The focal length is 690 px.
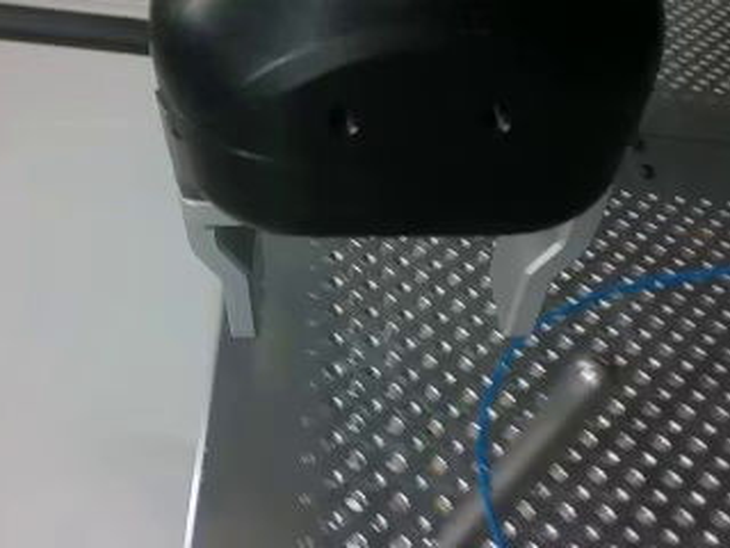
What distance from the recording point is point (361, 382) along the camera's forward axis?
0.358 metres

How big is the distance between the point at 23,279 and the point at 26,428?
3.71 inches

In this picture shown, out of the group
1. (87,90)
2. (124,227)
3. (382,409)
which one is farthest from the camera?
(87,90)

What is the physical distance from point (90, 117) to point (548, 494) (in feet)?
1.253

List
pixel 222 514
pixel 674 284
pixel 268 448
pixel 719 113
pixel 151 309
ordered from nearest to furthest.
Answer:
1. pixel 222 514
2. pixel 268 448
3. pixel 151 309
4. pixel 674 284
5. pixel 719 113

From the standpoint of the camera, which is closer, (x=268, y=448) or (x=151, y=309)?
(x=268, y=448)

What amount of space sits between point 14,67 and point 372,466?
40.0 cm

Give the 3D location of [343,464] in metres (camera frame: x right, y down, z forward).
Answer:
(-0.010, 0.091, 0.327)

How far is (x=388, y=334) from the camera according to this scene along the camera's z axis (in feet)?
1.254

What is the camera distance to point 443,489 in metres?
0.328

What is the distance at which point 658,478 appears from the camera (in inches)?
13.94

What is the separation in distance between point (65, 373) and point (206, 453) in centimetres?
8.5

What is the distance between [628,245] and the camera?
0.461m

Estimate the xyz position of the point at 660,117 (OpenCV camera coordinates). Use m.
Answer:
(0.229, -0.121, 0.559)

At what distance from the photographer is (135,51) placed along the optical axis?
0.566 m

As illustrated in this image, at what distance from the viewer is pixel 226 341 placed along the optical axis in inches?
14.13

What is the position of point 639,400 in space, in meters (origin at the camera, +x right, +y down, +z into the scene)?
(0.148, 0.069, 0.382)

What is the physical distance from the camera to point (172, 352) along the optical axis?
0.356 metres

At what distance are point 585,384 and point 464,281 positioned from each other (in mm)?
223

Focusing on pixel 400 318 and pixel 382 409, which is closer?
pixel 382 409

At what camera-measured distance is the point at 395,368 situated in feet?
1.203

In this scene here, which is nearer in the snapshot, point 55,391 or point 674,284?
point 55,391

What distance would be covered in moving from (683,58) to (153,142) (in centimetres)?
45.7
